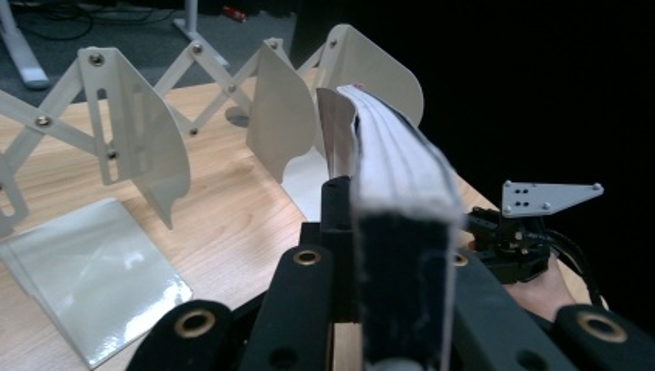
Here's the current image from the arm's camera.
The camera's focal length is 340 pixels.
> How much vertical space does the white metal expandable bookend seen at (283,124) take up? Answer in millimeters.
142
